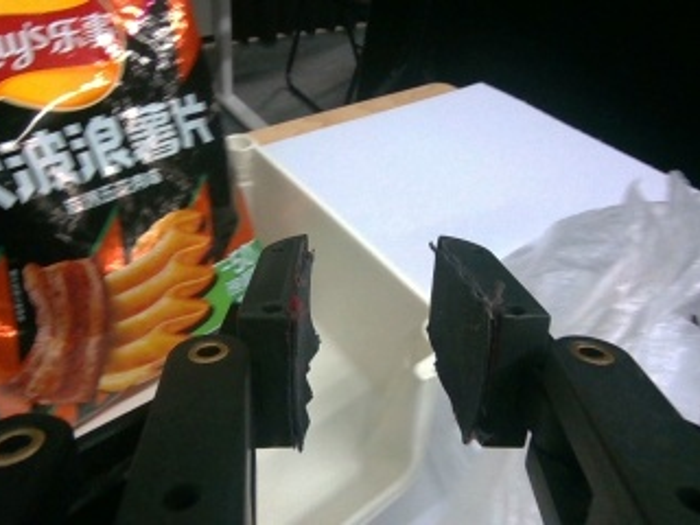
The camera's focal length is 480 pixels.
Euclidean distance the tray wall seen at <346, 285> to pixel <519, 42>:
51 in
depth reading for the tray wall seen at <346, 285>:
10 in
camera depth of pixel <241, 154>:
11 in
camera range gap pixel <512, 29> over pixel <149, 117>:
44 in
measured depth of pixel <399, 42>:
58 in
distance from camera to pixel <530, 337>:
3 in
